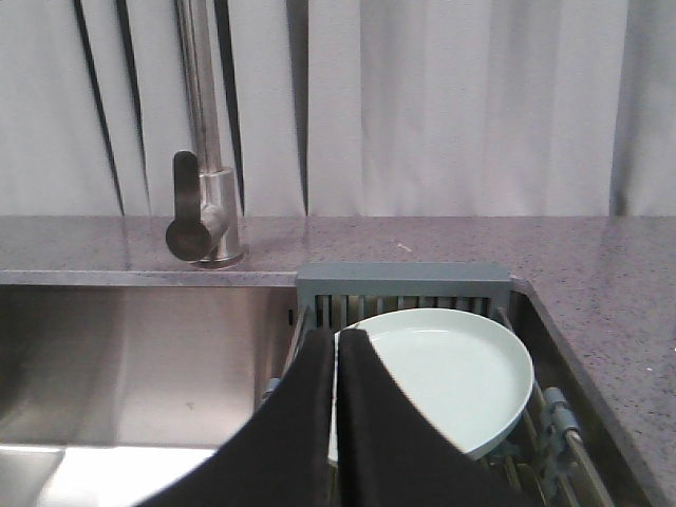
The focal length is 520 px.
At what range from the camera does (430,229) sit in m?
0.593

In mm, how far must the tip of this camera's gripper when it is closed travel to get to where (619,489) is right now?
222

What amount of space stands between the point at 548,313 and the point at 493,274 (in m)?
0.072

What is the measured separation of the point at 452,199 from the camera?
0.635 metres

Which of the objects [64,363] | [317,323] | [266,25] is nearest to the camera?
[317,323]

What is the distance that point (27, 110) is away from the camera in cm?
63.7

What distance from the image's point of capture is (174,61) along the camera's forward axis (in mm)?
597

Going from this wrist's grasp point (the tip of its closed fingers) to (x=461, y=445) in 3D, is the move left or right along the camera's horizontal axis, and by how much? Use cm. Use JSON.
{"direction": "right", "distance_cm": 7.6}

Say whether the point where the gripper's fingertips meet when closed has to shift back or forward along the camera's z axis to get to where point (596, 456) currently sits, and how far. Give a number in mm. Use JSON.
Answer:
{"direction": "forward", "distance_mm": 169}

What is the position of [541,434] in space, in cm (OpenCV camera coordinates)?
(12.7, 12.2, 33.0)

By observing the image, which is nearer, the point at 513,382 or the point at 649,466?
the point at 649,466

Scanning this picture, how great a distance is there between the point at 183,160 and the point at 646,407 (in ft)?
1.197

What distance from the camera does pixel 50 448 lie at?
0.566 metres

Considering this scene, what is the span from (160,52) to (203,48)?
0.532ft

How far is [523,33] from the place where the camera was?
57.5cm

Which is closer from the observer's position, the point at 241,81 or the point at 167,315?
the point at 167,315

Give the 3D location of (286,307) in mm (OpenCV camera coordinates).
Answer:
(-49, 66, 497)

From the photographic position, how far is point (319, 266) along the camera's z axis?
0.494 meters

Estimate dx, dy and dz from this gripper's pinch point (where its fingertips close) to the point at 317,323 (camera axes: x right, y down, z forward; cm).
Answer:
(-2.0, 5.0, 36.8)

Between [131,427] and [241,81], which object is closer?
[131,427]

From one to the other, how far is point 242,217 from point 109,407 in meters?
0.259

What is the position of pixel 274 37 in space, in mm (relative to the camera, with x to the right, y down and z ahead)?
(-72, -225, 585)

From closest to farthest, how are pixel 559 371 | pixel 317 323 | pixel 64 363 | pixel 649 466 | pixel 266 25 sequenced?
pixel 649 466
pixel 559 371
pixel 317 323
pixel 64 363
pixel 266 25

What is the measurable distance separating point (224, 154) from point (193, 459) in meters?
0.339

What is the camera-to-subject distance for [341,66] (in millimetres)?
585

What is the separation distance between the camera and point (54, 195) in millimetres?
676
